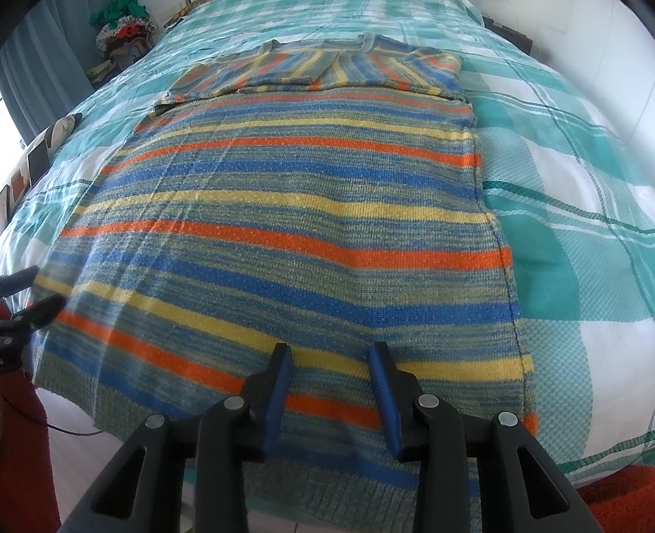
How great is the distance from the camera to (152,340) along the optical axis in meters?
0.110

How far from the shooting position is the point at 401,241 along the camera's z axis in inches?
5.03

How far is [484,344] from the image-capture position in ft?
0.331

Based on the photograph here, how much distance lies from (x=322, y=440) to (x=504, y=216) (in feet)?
0.494

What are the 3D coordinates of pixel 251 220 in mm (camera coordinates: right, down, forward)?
(-41, -25, 142)

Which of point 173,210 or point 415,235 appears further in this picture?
point 173,210

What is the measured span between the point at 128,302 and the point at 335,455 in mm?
132

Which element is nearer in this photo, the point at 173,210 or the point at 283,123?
the point at 173,210

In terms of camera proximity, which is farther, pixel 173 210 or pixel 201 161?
pixel 201 161

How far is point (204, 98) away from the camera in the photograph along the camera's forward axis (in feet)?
0.828

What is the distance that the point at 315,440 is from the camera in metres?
0.089

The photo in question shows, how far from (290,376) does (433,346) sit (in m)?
0.061

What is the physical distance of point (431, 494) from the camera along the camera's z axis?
40mm

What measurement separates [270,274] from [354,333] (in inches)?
1.86

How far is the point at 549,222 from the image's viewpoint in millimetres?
129

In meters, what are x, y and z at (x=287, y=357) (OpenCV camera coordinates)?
(-0.015, 0.035, 0.099)

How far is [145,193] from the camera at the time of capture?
0.168 m

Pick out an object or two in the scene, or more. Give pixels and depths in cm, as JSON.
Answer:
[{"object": "sweater", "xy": [281, 226], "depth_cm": 13.8}]
